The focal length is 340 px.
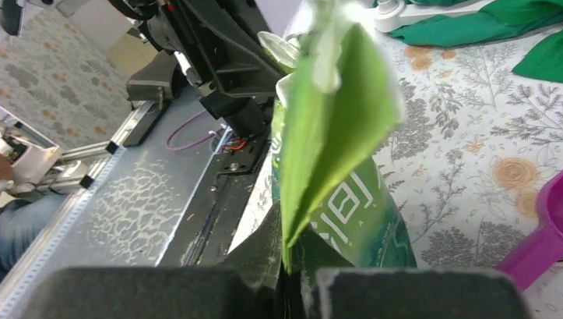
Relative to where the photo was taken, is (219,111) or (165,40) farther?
(219,111)

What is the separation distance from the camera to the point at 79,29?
219.2 centimetres

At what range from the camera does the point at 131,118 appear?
0.988 m

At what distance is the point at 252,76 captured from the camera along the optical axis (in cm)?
27.7

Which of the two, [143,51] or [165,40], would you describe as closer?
[165,40]

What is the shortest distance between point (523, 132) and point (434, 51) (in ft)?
0.684

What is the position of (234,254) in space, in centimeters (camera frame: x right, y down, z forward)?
(-1.2, 2.4, 8.6)

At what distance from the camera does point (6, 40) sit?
5.962ft

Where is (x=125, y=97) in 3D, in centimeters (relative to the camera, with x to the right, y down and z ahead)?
(-108.2, -43.2, 236.4)

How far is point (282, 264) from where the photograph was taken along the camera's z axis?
8.0 centimetres

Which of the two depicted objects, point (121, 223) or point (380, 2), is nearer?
point (380, 2)

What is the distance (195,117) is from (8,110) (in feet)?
5.171

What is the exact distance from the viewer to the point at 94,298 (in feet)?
0.106

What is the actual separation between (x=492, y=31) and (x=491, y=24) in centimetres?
1.0

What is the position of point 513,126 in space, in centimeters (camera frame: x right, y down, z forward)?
(26.0, -3.6, 36.8)

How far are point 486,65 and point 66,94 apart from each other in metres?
2.230

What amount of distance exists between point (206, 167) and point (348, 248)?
19.03 inches

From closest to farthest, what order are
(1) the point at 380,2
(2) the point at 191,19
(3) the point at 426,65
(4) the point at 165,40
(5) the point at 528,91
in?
(2) the point at 191,19 < (4) the point at 165,40 < (5) the point at 528,91 < (3) the point at 426,65 < (1) the point at 380,2

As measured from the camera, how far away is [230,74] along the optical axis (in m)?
0.290

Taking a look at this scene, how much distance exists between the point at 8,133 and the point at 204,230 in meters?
0.842

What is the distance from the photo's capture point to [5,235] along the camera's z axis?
3.023ft

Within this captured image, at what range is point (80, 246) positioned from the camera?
0.653 meters

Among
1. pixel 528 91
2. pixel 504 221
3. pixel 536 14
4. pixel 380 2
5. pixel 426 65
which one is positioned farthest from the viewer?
pixel 380 2
